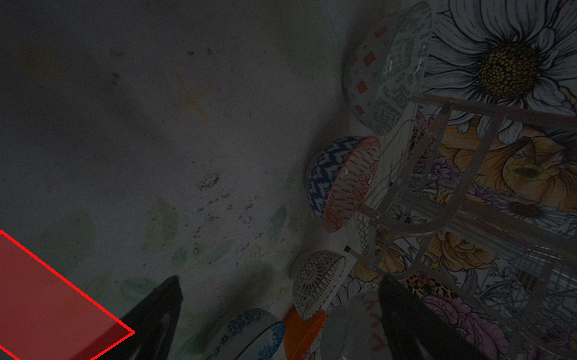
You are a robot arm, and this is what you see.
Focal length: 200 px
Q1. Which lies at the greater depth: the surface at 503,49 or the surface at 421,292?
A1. The surface at 421,292, it's more distant.

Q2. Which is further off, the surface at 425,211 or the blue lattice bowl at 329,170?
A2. I'd go with the surface at 425,211.

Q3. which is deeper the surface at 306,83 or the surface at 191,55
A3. The surface at 306,83 is further away.

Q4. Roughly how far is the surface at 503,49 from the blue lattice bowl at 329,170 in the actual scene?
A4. I'd say 41.9 cm.

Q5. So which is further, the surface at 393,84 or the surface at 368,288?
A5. I'd go with the surface at 368,288.

